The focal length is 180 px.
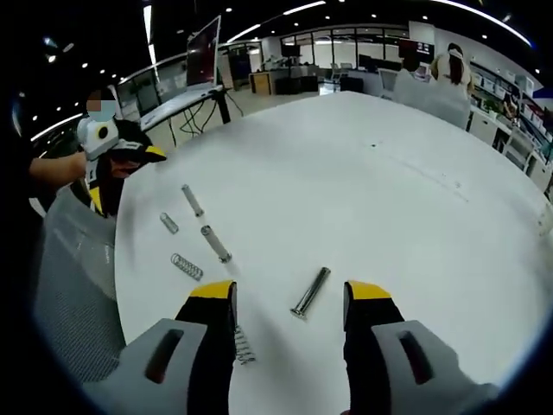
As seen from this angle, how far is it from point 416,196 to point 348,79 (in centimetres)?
475.4

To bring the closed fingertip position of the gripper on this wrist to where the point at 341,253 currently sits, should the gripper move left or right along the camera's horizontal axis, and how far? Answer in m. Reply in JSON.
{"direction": "right", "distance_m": 0.062}

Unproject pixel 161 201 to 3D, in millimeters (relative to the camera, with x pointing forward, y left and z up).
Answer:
(323, 257, 6)

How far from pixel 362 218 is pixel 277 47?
21.164ft

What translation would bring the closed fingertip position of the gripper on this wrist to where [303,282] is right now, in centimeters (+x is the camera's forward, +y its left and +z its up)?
(5.5, -1.7, -2.1)

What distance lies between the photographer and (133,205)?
33.1 cm

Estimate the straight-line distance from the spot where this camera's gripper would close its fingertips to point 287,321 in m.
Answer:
0.058

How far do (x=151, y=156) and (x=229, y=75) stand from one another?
5.985 m

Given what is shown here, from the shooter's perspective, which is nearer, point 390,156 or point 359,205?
point 359,205

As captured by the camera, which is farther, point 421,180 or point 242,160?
point 242,160

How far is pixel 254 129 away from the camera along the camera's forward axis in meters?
0.521

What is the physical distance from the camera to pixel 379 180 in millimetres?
284

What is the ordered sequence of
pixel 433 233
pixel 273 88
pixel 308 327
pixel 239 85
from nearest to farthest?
pixel 308 327 < pixel 433 233 < pixel 273 88 < pixel 239 85

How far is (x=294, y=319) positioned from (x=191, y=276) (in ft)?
0.433

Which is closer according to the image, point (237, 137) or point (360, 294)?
point (360, 294)

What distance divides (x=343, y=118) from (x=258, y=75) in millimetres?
4892

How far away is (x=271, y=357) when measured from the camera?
0.125 m

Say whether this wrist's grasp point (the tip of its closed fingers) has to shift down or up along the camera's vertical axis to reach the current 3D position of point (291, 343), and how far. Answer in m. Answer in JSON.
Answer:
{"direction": "down", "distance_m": 0.068}

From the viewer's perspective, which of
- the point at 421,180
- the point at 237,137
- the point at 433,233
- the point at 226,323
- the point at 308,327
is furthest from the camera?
the point at 237,137

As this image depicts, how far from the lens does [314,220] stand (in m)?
0.241

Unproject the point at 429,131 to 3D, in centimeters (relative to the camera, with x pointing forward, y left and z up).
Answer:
(43.8, -49.1, 24.2)

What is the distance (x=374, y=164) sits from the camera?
0.319 m

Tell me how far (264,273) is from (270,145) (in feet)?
1.021

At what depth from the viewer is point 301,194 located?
0.920 ft

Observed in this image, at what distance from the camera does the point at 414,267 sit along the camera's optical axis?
166 millimetres

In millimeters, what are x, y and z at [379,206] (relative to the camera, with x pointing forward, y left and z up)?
(242, -139, -4)

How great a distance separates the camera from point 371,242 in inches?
7.97
